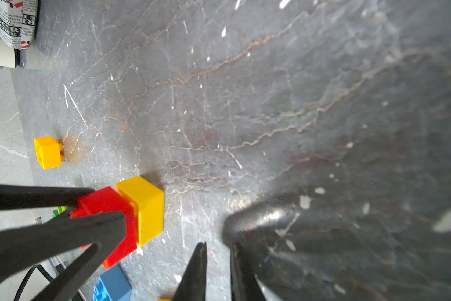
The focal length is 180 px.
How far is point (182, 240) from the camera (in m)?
0.124
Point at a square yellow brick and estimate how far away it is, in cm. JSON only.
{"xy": [47, 146], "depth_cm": 23.5}
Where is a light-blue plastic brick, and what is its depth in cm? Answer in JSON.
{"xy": [112, 289], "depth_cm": 18.1}
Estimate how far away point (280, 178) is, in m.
0.077
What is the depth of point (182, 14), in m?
0.093
